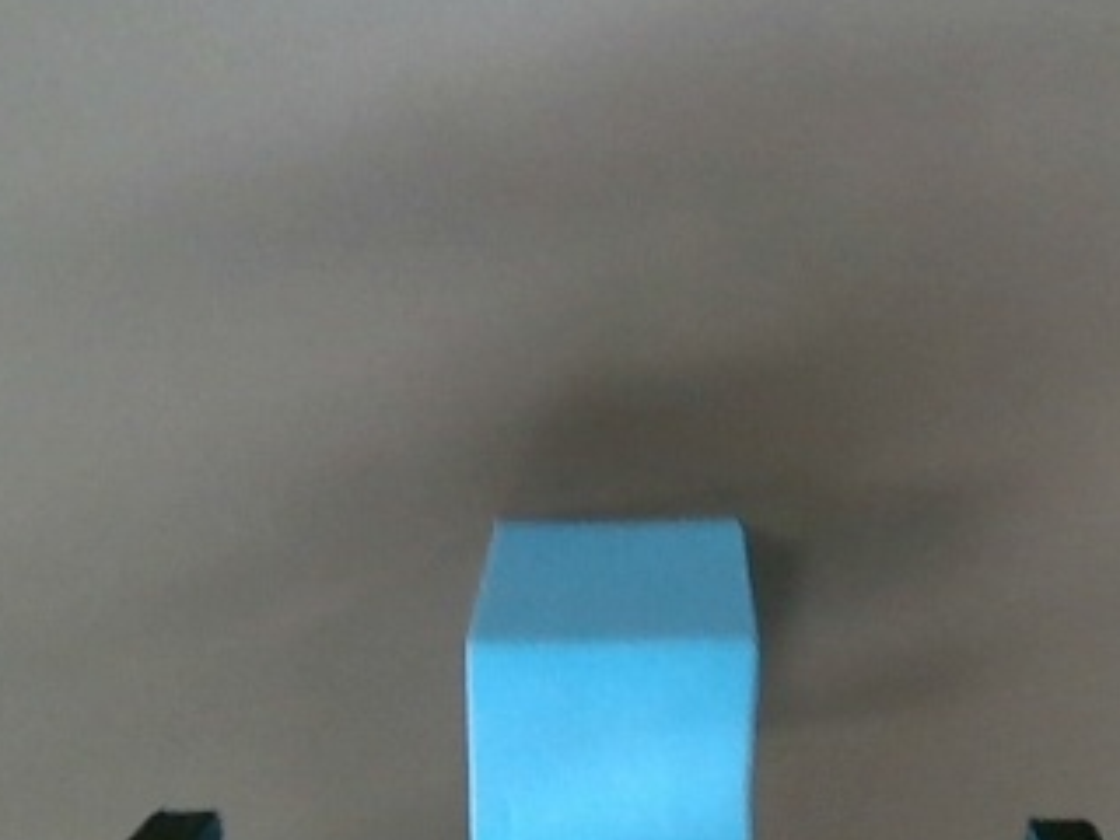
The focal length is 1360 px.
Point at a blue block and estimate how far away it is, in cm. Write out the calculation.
Position in the image: (614, 712)
Edge pixels: (466, 714), (756, 709)
Apparent size = √((756 − 466)² + (714 − 709)²) = 290 px
Physical size ≈ 5.5 cm
Distance from the camera = focal length × physical size ÷ apparent size = 1360 × 5.5 ÷ 290 = 25.8 cm
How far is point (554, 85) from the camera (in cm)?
29.2
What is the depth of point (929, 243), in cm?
30.7
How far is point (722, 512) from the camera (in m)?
0.325
